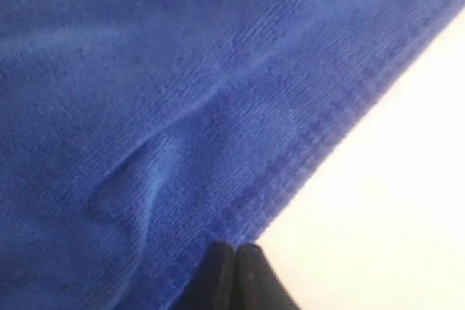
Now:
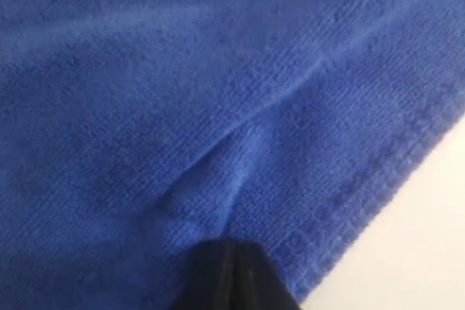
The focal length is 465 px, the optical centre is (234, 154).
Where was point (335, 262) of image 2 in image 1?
hidden
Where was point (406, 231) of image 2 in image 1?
[302, 236]
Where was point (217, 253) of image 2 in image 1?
on the gripper
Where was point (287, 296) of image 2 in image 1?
on the gripper
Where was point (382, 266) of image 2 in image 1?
[281, 267]
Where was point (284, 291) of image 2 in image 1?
on the gripper
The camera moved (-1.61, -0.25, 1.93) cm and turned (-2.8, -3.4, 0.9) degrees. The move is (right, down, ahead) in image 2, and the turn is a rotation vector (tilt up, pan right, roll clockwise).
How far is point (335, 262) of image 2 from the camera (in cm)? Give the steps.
Match in image 1: hidden, so can't triangulate
Estimated depth ≈ 11.6 cm
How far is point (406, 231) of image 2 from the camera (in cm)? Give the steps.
Match in image 1: (302, 236)
Lens distortion: small
Corrected for the turn = (302, 236) rotated by (2.8, 3.4, -0.9) degrees = (331, 212)
Parallax in x = 331 - 406 = -75 px
Pixels from centre = 331 - 234 = 97 px
Depth = (focal length * move right - pixels from centre * move ahead) / parallax = (465 * (-1.61) - 97 * 1.93) / (-75) = (-748.65 - 187.21) / (-75) = -935.86 / (-75) = 12.5 cm
